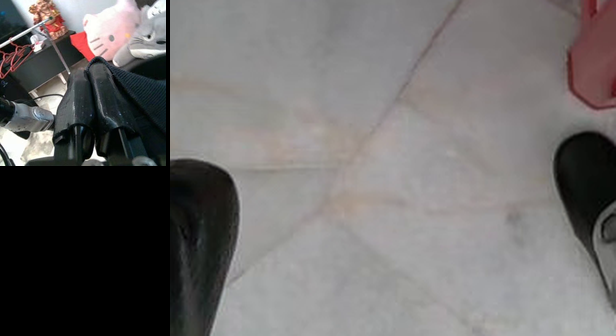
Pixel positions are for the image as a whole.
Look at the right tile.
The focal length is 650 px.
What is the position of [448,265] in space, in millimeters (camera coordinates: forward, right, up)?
(667, 58, -98)

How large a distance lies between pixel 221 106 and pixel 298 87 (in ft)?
0.30

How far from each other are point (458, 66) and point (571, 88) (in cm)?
11.3

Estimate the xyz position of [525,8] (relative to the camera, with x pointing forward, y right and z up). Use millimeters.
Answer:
(626, 130, 156)

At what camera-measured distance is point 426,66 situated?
65.1cm

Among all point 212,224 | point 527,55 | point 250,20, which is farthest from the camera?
point 250,20

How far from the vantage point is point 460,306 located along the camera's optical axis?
66.9 centimetres

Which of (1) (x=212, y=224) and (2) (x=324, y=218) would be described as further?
(2) (x=324, y=218)

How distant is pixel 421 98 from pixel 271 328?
0.989ft

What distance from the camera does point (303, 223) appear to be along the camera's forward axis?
69.6 centimetres

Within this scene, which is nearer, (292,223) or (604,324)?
(604,324)

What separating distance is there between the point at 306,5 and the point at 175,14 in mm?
151

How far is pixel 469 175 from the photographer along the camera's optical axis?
654 millimetres

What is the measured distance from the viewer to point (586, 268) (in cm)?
63.9

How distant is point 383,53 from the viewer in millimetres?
659

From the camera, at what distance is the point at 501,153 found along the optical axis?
646 mm

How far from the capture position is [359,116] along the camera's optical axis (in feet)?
2.20

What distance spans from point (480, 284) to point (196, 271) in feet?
1.96

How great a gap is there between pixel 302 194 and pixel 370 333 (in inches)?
6.48

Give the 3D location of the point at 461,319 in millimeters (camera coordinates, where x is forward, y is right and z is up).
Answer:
(670, 71, -155)

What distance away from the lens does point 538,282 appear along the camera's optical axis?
0.65 meters

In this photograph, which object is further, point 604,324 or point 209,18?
point 209,18

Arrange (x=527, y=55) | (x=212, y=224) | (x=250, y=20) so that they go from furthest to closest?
(x=250, y=20), (x=527, y=55), (x=212, y=224)
